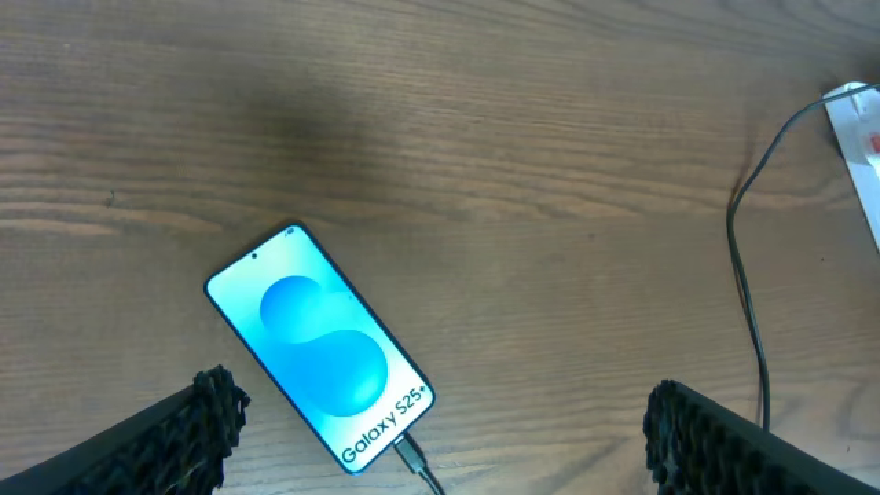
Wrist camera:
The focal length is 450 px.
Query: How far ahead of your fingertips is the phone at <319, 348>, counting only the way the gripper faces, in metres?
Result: about 0.160 m
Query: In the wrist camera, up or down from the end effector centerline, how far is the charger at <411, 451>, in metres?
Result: down by 0.178 m
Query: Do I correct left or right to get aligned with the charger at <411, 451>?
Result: left
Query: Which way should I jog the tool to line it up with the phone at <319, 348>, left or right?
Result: left
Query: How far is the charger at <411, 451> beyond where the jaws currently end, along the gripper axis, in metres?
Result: about 0.134 m
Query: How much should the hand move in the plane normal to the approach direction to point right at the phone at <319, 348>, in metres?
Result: left by 0.080 m; down by 0.114 m
